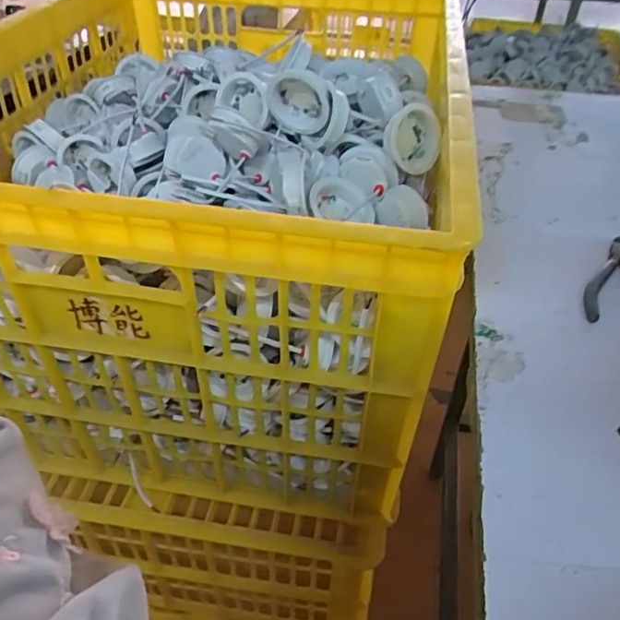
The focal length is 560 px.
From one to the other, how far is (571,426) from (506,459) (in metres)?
0.057

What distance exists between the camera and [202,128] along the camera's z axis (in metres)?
0.659

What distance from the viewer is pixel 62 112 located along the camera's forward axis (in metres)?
0.915

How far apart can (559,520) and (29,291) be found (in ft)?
1.567

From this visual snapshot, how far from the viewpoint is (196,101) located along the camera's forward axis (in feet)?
2.394

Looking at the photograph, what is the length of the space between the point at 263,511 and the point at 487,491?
43.9cm

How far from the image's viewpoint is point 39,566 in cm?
22.2

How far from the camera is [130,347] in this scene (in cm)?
54.5

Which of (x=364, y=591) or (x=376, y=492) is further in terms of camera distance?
(x=364, y=591)

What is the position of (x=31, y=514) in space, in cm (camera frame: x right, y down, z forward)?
(-12.2, 9.0, 24.2)

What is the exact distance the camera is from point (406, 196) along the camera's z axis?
23.20 inches

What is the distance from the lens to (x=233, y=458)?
0.673m

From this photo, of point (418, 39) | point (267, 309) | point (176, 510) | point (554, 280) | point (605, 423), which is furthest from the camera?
point (418, 39)

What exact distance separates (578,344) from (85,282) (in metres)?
0.416

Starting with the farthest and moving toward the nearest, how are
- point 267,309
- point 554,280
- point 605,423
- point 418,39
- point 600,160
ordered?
point 418,39 > point 600,160 > point 267,309 > point 554,280 > point 605,423

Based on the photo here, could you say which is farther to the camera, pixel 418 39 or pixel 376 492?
pixel 418 39

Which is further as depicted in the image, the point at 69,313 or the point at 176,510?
the point at 176,510

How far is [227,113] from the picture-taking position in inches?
24.31

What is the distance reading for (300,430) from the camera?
617mm

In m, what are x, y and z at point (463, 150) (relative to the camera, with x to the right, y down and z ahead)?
(0.135, -0.140, 0.493)

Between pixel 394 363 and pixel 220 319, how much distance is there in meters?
0.161

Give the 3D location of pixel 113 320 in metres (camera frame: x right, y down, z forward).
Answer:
(-0.188, 0.010, 0.533)

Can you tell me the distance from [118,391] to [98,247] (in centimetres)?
22.8
